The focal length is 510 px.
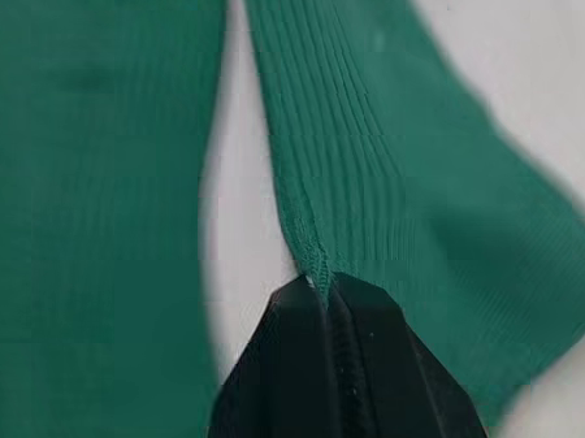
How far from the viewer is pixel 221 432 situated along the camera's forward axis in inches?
2.41

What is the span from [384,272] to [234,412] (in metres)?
0.06

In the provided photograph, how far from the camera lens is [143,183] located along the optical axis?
0.13 m

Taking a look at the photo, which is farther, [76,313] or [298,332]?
[76,313]

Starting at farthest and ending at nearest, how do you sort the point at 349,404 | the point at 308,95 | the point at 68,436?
the point at 308,95 → the point at 68,436 → the point at 349,404

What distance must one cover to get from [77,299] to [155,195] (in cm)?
3.1

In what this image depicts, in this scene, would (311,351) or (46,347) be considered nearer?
(311,351)

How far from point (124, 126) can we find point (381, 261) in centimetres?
7.9

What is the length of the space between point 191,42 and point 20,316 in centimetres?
8.9

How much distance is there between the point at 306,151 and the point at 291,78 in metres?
0.02

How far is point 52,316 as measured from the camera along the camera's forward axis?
11.4 cm

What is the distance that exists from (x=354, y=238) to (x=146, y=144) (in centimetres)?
6.2

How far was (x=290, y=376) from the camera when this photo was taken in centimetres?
6.4

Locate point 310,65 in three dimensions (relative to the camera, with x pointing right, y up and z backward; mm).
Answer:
(5, 41, -136)

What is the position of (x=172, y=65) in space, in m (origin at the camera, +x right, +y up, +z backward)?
(-0.035, 0.044, -0.147)

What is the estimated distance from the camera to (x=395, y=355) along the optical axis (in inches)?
2.66

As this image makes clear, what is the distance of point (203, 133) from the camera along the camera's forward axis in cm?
13.3

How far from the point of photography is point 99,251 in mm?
121

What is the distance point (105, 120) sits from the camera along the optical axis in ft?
0.46

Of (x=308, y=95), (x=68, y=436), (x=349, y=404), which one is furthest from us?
(x=308, y=95)

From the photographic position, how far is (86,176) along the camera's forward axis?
0.13 meters

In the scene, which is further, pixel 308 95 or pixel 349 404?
pixel 308 95

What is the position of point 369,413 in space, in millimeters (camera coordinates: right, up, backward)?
(9, -24, -61)
